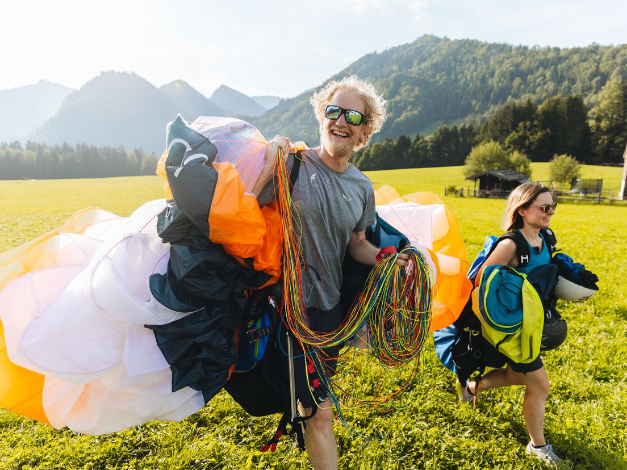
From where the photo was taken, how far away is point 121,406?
1.94 meters

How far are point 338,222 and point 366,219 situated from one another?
334 mm

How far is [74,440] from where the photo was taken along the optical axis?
9.31ft

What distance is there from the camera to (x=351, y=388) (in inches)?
145

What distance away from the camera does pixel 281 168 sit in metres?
2.22

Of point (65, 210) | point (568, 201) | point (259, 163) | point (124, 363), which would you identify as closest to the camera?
point (124, 363)

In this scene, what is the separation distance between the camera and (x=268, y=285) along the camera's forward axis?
2305mm

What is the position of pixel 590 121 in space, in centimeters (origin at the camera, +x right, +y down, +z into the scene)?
(4637, -1904, 6545)

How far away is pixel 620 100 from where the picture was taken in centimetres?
6279

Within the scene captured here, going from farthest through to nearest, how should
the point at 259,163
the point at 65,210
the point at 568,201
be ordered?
the point at 568,201 → the point at 65,210 → the point at 259,163

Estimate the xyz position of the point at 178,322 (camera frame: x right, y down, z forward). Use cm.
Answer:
(-74, 47, 196)

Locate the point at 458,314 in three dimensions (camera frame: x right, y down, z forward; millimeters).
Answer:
(1115, 619, 2902)

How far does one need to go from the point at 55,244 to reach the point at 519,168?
2158 inches

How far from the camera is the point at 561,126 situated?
63.8 m

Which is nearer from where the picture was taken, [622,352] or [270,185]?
[270,185]

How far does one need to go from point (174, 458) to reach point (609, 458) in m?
3.31

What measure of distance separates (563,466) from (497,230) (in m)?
11.6

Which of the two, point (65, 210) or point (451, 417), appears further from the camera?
point (65, 210)

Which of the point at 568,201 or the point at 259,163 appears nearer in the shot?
the point at 259,163

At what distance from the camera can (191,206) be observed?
189 cm

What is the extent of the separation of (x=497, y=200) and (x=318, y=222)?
3377 cm

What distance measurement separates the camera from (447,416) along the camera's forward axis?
3.34 m

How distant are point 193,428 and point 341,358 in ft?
4.71
